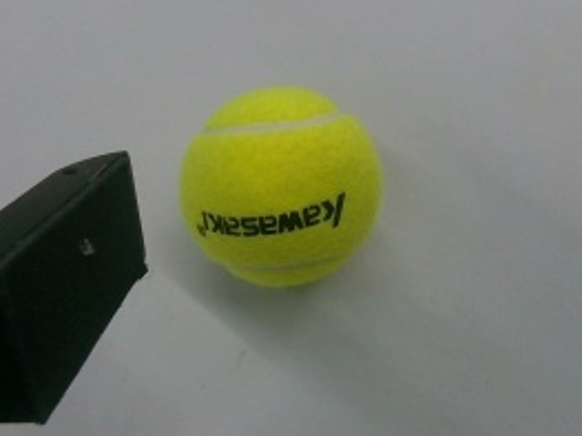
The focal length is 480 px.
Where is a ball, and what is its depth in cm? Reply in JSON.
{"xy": [279, 187], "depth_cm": 13.2}
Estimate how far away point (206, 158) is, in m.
0.140
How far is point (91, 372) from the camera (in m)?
0.159
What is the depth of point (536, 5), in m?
0.271
